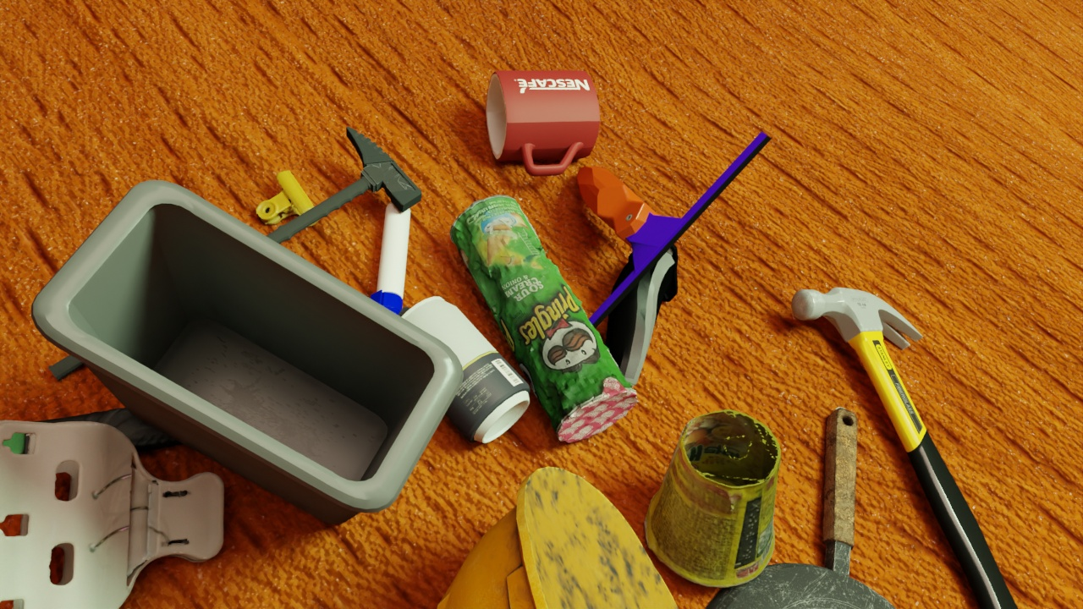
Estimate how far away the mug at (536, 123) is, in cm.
79.0
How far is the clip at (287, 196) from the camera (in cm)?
70.6
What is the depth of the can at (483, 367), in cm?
62.5
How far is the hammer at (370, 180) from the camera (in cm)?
65.3
